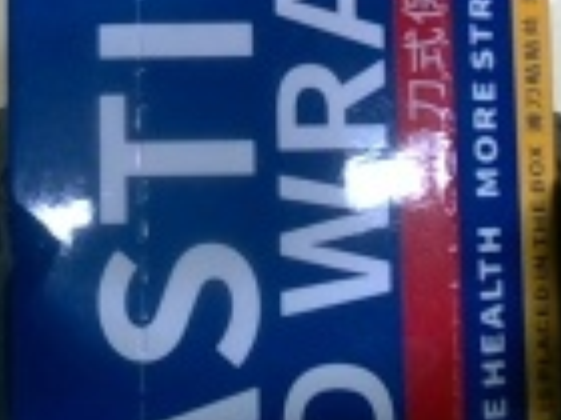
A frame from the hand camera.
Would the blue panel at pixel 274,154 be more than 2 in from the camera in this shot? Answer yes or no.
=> Yes
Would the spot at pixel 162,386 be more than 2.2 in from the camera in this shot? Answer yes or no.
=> Yes
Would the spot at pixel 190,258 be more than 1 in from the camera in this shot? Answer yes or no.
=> Yes
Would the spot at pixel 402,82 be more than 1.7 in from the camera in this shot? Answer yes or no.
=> Yes
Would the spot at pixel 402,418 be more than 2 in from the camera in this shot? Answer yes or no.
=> Yes
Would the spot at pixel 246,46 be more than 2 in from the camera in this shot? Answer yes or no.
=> Yes
